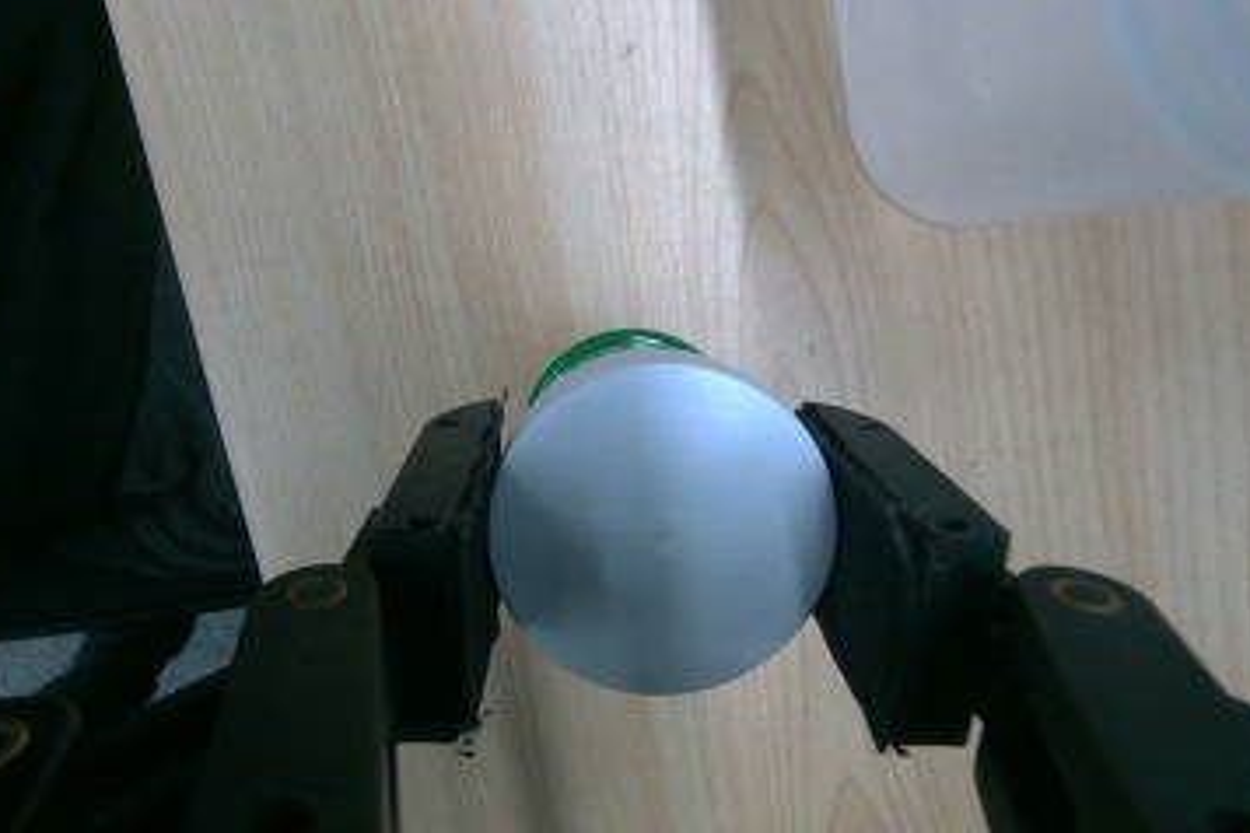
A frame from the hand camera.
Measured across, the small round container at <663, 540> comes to 4 cm.
